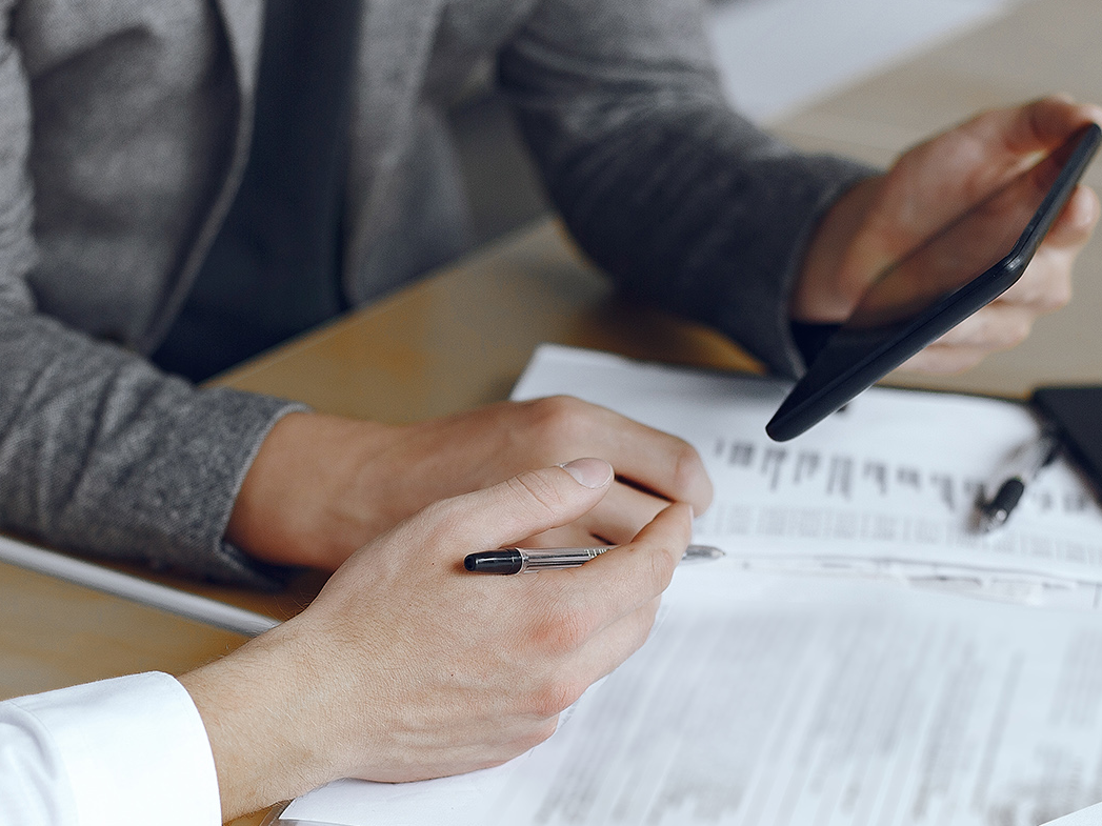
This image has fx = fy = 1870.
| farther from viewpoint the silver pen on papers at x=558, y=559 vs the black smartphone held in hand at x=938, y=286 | The black smartphone held in hand |
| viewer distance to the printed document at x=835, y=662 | 22.3 in |
